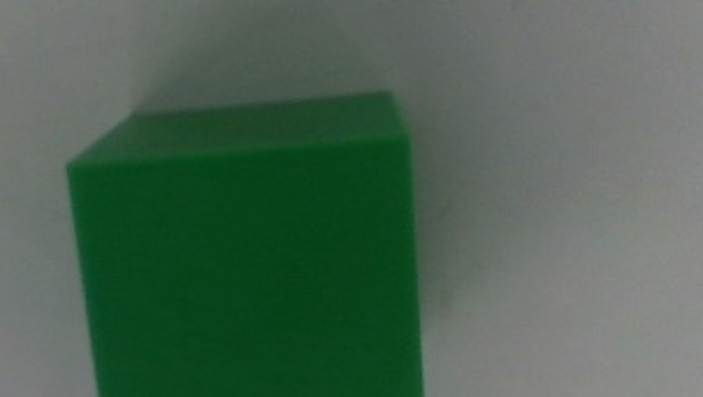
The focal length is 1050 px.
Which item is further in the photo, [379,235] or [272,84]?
[272,84]

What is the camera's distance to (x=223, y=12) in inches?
7.35

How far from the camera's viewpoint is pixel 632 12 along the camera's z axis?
0.190m

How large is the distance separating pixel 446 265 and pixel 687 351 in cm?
4.7

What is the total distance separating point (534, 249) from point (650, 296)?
0.023 meters

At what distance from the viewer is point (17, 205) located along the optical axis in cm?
19.1

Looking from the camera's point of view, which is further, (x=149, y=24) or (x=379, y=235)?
(x=149, y=24)

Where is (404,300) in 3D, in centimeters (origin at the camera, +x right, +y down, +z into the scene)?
(0.7, 1.4, 14.4)

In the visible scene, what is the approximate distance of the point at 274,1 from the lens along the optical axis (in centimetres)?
18.7

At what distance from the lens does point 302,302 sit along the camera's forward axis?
0.474ft

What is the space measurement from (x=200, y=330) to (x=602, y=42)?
0.299ft

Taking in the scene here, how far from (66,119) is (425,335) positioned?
78mm

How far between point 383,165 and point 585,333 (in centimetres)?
7.9

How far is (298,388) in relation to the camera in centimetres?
14.8

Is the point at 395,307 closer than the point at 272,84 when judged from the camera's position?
Yes

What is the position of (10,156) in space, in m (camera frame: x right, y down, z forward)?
(-0.063, -0.008, 0.190)

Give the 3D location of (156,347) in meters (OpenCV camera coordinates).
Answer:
(-0.027, 0.021, 0.145)

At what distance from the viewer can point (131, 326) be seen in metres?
0.145

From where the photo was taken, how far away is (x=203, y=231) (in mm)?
141

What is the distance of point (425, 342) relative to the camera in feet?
0.654
